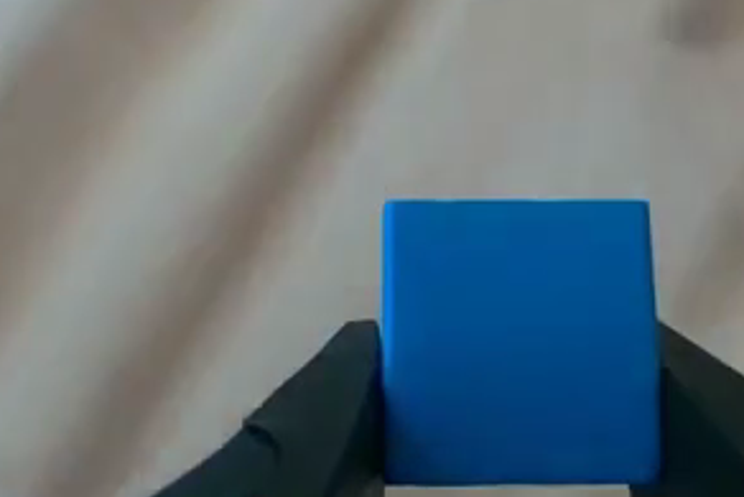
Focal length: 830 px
Q: Check whether the width of the small blue block seen at (518, 307) is under 0.065 m.
A: Yes
Q: What distance is the small blue block seen at (518, 307) from the camera at, in meters?
A: Roughly 0.087 m from the viewpoint.
